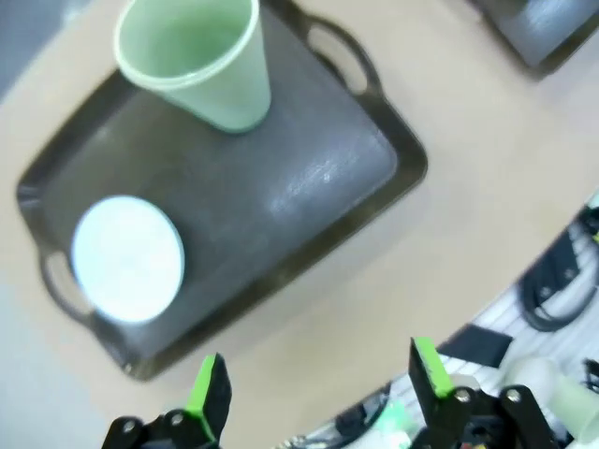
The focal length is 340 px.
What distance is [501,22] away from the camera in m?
0.301

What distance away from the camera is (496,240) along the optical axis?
34.8 cm

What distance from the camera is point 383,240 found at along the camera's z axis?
1.099 feet

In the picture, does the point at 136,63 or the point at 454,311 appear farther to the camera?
the point at 454,311

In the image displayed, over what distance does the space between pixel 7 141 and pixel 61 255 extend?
161mm

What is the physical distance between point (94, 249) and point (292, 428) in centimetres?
28.4

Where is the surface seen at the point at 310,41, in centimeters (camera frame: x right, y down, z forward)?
(1.7, -19.7, 31.5)

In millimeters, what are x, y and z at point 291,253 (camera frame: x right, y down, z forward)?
(-2, 21, 317)

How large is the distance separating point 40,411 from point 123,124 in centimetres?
38.5

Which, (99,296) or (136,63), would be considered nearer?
(136,63)

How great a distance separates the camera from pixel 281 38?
311 millimetres

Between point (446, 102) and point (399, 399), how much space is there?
0.460 meters

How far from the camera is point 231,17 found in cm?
19.2

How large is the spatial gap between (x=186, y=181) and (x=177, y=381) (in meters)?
0.210

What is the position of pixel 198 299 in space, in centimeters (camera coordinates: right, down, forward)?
(-9.2, 6.6, 31.8)

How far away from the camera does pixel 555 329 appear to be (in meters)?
0.529

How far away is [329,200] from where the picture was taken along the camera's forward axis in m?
0.321

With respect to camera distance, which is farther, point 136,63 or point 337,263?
point 337,263

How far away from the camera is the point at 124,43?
0.492 feet

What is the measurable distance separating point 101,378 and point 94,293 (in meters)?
0.128

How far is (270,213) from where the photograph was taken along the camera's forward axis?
1.046 feet
